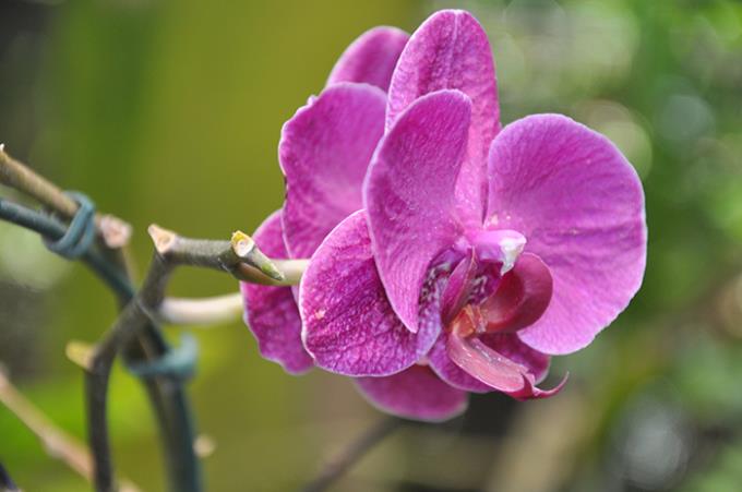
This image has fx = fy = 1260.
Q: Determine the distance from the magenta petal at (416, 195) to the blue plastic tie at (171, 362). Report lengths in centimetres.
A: 7.2
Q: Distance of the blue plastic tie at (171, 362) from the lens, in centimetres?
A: 28.2
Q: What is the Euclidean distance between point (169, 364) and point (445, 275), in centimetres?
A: 6.6
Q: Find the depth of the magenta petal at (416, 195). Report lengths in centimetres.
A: 24.9
